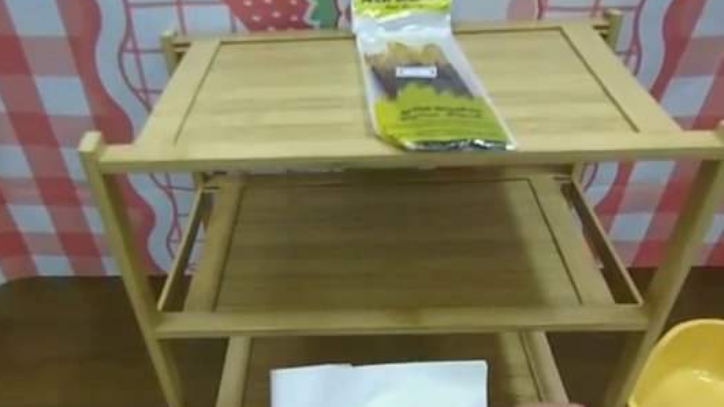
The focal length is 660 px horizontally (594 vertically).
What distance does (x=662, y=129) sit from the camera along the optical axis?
1.264ft

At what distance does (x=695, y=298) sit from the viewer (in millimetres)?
723

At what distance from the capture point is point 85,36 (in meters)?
0.551

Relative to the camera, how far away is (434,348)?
24.08 inches

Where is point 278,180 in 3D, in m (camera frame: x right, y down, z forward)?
(-0.078, -0.023, 0.626)

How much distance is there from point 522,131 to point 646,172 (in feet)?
1.108

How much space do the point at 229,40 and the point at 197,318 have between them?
0.797 feet

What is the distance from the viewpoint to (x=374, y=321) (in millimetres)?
442

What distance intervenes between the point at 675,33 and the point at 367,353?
387 millimetres

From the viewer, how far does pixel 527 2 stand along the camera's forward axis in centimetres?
54.2

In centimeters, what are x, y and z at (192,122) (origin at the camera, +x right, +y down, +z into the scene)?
(-10.1, -5.2, 40.3)

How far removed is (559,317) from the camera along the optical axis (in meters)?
0.452

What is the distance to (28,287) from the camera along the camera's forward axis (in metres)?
0.722

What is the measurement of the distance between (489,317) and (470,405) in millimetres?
84

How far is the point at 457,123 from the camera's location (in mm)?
375

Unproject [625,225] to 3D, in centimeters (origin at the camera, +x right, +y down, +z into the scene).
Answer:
(26.1, 2.6, 67.9)

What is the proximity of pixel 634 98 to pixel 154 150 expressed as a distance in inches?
11.05

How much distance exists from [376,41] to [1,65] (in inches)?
12.52
